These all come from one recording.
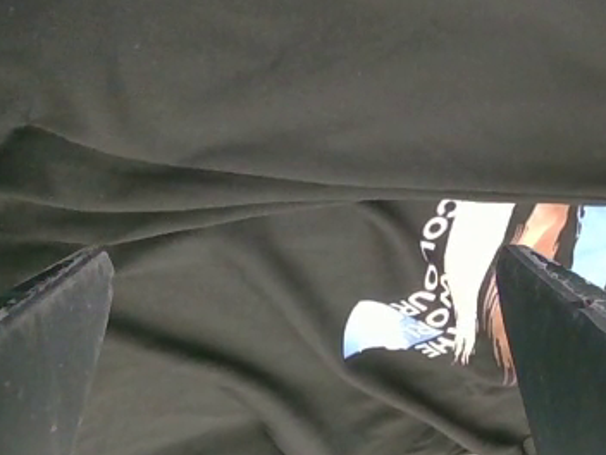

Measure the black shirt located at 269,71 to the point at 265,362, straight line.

Roughly 15.5 centimetres.

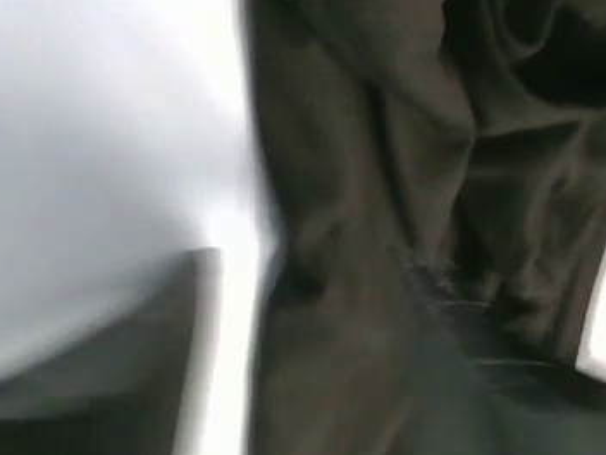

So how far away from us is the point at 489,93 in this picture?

Its depth is about 18.5 centimetres.

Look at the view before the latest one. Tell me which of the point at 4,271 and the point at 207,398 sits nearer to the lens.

Should be the point at 4,271.

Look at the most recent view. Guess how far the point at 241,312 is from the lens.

Estimated at 16.9 centimetres.

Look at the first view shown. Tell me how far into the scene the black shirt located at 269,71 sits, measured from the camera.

The depth is 19.8 centimetres.

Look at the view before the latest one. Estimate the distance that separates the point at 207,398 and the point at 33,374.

It's about 20.8 centimetres.

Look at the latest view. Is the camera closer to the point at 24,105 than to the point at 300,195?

Yes

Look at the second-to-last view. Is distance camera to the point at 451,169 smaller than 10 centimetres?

No

